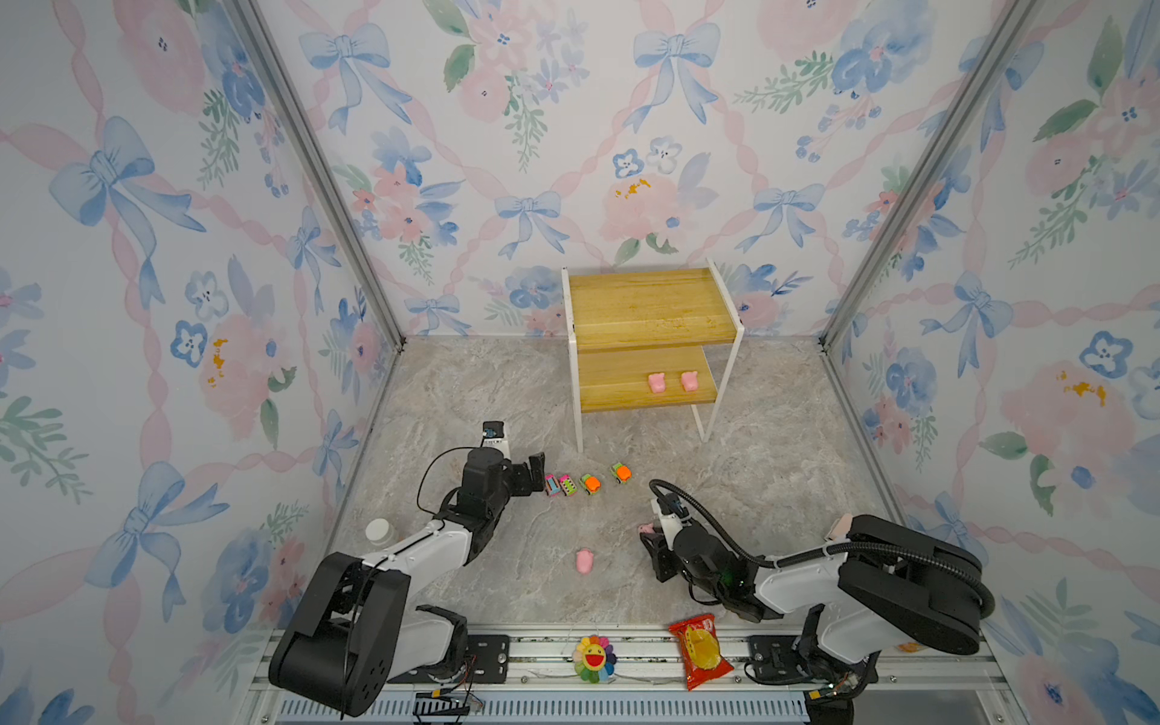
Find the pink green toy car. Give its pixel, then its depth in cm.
(569, 487), 92.4 cm
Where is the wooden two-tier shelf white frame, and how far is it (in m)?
(638, 336), 0.773 m
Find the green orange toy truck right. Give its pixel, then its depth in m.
(622, 473), 0.946 m
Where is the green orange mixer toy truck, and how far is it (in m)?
(589, 483), 0.931 m
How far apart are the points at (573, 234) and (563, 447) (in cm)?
48.3
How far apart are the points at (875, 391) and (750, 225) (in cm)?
49.5
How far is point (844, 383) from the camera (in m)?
1.189
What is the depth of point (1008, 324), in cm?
72.8
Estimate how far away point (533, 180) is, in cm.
93.0
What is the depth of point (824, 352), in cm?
123.5
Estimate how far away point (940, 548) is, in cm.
47.4
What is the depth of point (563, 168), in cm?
91.6
